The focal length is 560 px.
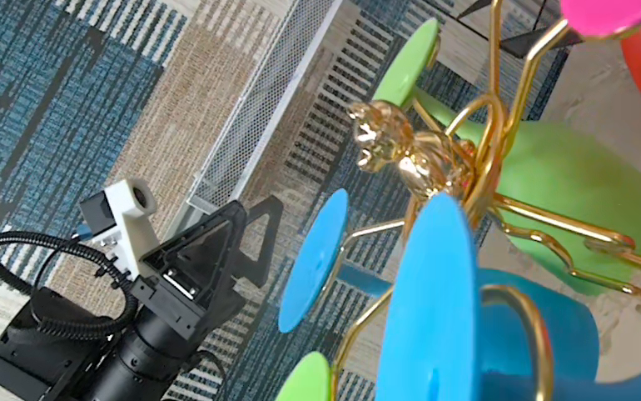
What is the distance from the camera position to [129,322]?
0.49 m

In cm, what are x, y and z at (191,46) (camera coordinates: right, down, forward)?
(-16.3, -19.8, 82.1)

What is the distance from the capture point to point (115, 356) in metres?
0.50

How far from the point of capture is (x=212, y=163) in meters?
0.81

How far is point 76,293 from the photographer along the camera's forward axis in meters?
0.83

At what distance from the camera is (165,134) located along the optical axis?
82.8 cm

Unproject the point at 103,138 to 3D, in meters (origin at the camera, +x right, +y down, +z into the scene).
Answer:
(-0.269, -0.077, 0.820)

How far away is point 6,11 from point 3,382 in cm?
48.0

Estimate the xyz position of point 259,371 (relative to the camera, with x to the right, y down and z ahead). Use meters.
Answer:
(-0.078, 0.235, 0.878)

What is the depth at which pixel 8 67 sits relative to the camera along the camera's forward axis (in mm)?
799

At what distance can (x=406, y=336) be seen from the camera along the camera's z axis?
12.2 cm

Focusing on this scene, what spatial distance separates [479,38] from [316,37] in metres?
0.27

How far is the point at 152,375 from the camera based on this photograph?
1.619 feet

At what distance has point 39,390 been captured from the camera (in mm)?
496
